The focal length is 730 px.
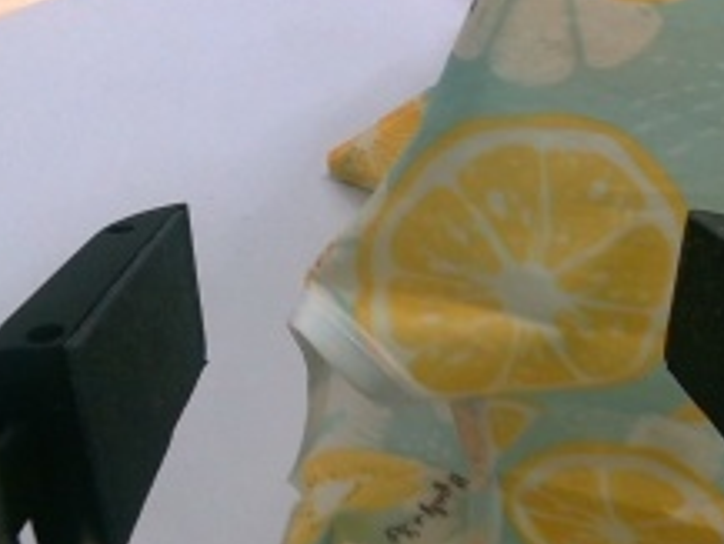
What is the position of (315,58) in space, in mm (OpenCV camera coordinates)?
(-20, -94, 322)

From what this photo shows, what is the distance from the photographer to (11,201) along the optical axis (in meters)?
0.269

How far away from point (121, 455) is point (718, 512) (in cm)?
11.3

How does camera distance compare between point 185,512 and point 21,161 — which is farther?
point 21,161

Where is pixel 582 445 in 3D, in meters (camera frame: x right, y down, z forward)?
(0.044, 0.035, 0.144)

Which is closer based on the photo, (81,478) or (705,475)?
(81,478)

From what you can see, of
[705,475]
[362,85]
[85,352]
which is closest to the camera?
[85,352]

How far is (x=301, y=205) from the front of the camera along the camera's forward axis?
27.5 centimetres

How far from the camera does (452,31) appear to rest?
336 millimetres

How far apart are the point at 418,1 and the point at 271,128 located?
0.356 ft

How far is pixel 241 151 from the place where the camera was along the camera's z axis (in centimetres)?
28.9

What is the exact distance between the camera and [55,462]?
0.077 m

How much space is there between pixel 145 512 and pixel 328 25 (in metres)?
0.226

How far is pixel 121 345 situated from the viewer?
0.277ft

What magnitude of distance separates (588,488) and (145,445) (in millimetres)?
94

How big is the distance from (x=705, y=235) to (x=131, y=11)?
302mm

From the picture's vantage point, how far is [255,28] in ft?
1.084

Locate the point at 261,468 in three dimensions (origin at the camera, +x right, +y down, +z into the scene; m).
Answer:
(-0.030, 0.059, 0.219)

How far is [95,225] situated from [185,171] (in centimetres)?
3.9

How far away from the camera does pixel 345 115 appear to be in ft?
0.993

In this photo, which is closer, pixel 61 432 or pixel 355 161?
pixel 61 432

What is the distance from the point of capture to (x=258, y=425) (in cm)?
22.6

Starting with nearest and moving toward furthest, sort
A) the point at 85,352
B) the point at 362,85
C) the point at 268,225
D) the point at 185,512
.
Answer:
the point at 85,352 → the point at 185,512 → the point at 268,225 → the point at 362,85
